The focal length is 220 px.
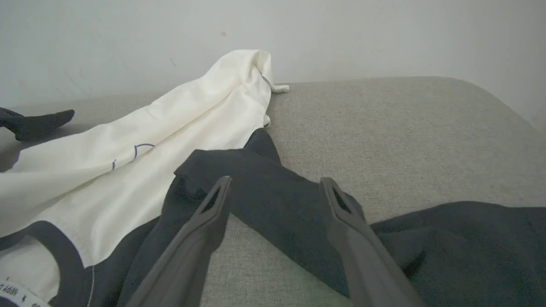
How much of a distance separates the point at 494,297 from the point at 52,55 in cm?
78.2

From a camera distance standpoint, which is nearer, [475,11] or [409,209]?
[409,209]

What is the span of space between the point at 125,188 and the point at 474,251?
0.892 ft

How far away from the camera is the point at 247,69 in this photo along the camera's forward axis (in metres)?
0.312

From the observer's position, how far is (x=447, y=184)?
7.42 inches

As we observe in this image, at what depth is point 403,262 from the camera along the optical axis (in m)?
0.131

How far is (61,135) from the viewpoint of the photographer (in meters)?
0.280

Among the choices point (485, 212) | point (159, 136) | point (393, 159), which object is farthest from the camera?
point (159, 136)

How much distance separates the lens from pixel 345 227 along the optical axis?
78 millimetres

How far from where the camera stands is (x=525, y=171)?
19.9 cm

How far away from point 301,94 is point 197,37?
277mm

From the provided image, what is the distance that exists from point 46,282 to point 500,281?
29.7cm

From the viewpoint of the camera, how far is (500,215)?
0.507 feet

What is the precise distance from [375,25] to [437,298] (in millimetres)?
460

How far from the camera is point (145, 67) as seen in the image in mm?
500

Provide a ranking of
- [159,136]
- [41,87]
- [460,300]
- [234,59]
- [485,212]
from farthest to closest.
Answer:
[41,87] → [234,59] → [159,136] → [485,212] → [460,300]

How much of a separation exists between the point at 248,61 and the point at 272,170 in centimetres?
20.3

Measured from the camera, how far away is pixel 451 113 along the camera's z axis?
270mm

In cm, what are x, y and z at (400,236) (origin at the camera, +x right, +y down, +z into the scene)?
(8.4, 5.5, 14.3)

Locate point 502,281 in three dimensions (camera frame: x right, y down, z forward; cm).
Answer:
(13.9, 7.8, 12.4)

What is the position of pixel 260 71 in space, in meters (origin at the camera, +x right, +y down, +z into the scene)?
(-0.018, -0.120, 0.324)

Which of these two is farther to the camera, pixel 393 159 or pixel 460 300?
pixel 393 159

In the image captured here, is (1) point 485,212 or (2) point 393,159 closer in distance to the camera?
(1) point 485,212
